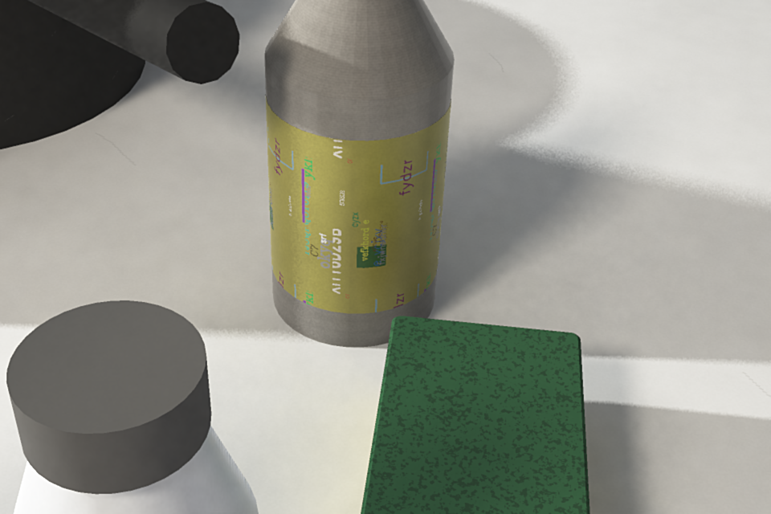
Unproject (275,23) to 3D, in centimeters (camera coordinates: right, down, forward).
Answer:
(-5.8, -12.3, 56.4)

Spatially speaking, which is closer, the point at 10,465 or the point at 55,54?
the point at 10,465

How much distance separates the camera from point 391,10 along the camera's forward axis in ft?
1.00

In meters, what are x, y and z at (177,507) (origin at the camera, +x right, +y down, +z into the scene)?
(-0.033, 0.040, 0.169)

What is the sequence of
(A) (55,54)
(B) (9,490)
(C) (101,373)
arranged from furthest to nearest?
(A) (55,54) → (B) (9,490) → (C) (101,373)

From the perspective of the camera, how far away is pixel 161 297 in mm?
381

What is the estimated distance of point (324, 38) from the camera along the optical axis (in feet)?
1.00

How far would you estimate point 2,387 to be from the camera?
342 mm

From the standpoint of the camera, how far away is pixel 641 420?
0.34 metres

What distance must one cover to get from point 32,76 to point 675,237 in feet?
0.89

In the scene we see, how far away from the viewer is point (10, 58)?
0.43 meters

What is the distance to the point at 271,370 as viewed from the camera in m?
0.35

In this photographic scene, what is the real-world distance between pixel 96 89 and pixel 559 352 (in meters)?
0.26

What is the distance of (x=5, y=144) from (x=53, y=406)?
1.070ft

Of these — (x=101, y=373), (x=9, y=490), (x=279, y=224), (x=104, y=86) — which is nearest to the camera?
(x=101, y=373)

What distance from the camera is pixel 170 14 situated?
0.921ft

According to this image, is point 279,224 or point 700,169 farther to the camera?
point 700,169

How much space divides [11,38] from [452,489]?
27.3 cm

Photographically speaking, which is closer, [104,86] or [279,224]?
[279,224]

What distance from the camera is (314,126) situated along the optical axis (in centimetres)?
31.5

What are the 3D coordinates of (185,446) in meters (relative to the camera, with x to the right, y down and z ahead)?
(-0.031, 0.029, 0.164)

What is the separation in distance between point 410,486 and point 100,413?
130 mm

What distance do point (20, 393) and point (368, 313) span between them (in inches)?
7.94
